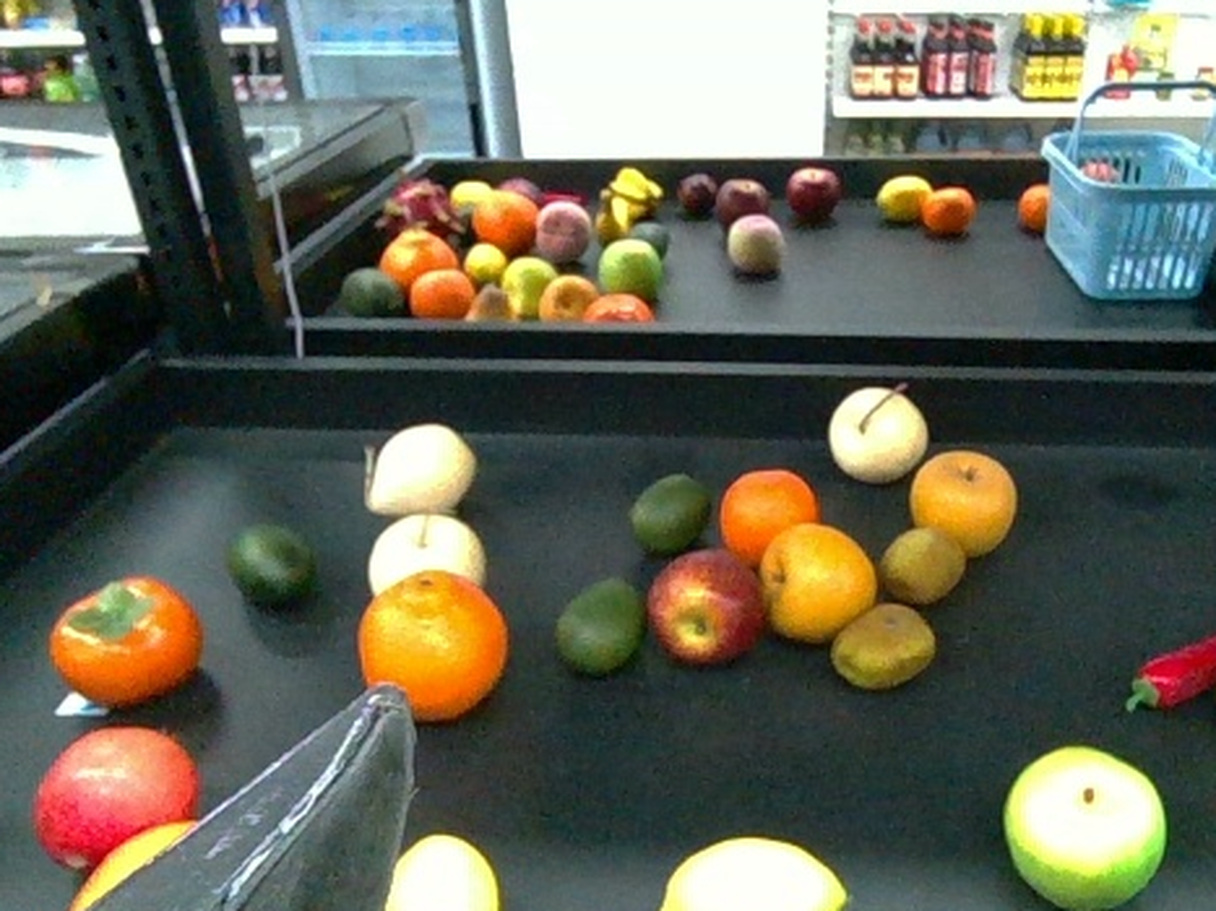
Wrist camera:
<question>will need to grip the dark green lime near [274, 566], how wide is it</question>
<answer>63 millimetres</answer>
<question>How long would a straight line from the dark green lime near [274, 566] to the green apple near [1084, 813] be?</question>
<answer>584 millimetres</answer>
